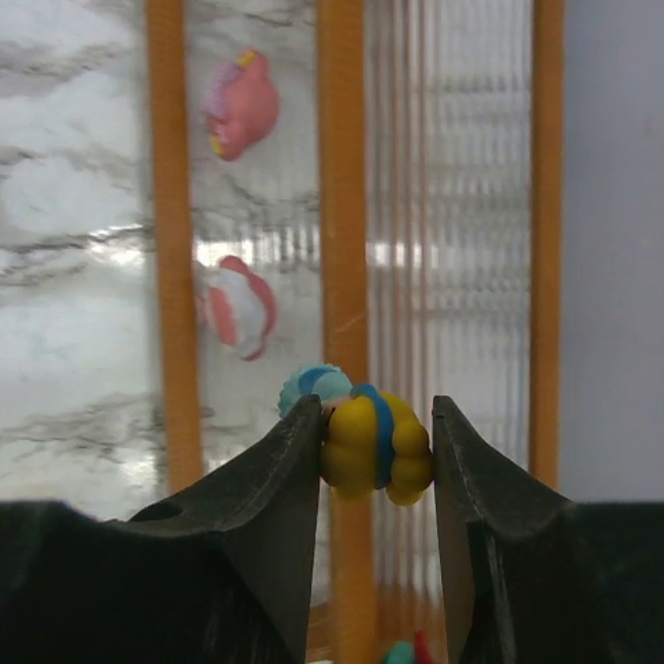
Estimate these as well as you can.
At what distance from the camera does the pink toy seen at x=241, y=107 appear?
Estimated at 28.2 cm.
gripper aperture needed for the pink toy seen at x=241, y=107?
Roughly 4.0 cm.
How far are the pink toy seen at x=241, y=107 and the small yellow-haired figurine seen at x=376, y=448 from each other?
Roughly 21.9 cm in a straight line.
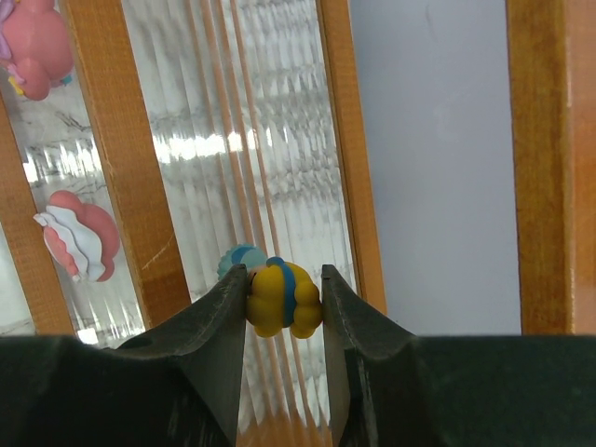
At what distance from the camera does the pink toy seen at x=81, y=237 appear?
Estimated at 20.2 cm.
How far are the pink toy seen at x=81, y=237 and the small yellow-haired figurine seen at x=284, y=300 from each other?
Roughly 13.7 cm in a straight line.
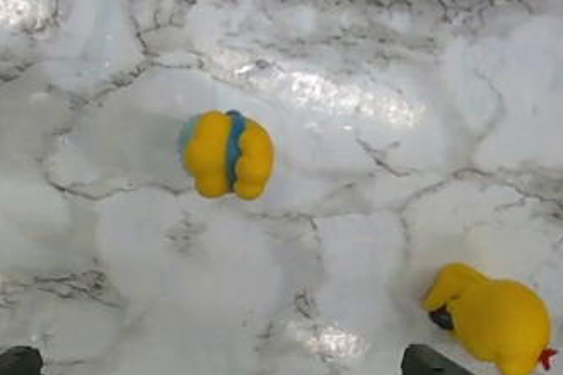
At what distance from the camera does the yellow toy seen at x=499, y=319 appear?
Estimated at 26.2 cm.
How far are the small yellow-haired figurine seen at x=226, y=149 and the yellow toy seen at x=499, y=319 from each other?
Roughly 12.8 cm in a straight line.
